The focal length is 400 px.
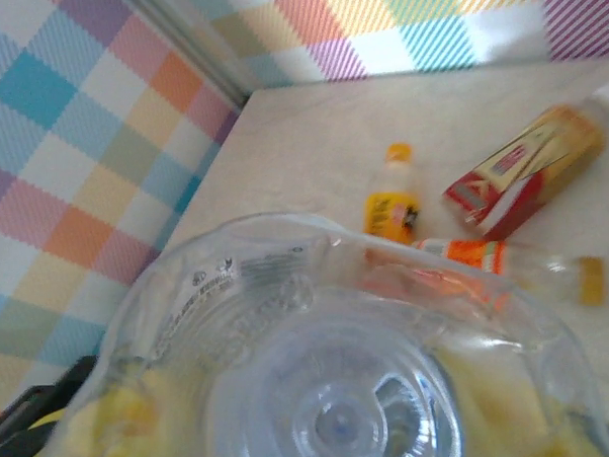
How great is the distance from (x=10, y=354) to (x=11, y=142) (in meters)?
0.343

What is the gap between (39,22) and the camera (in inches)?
23.82

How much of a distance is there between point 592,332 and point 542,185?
131 mm

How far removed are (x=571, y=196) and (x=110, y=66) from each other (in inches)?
28.23

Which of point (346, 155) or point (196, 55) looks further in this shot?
point (196, 55)

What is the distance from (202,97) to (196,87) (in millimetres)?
23

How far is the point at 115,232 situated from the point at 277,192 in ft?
1.102

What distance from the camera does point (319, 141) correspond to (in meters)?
0.638

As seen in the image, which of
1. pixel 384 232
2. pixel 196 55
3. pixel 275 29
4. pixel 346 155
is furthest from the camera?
pixel 196 55

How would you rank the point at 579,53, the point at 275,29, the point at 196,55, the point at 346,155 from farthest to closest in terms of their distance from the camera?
the point at 196,55, the point at 275,29, the point at 346,155, the point at 579,53

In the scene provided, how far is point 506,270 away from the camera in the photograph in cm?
33.3

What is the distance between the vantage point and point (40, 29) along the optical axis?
0.607 metres

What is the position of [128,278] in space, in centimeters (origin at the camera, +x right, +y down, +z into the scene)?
(-34.4, 9.7, 77.8)

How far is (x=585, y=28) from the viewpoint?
423 millimetres

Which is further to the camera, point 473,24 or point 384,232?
point 473,24

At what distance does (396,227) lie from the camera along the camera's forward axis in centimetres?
41.8

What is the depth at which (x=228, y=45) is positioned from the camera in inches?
29.29

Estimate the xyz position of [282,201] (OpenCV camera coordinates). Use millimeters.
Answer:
(-34, -43, 621)

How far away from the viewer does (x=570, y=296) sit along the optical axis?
347 millimetres

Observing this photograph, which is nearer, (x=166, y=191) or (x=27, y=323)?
(x=27, y=323)

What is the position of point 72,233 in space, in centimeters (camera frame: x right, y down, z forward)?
(-40.5, 0.9, 68.9)

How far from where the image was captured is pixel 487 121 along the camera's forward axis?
478 millimetres

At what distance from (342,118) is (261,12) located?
0.688 ft
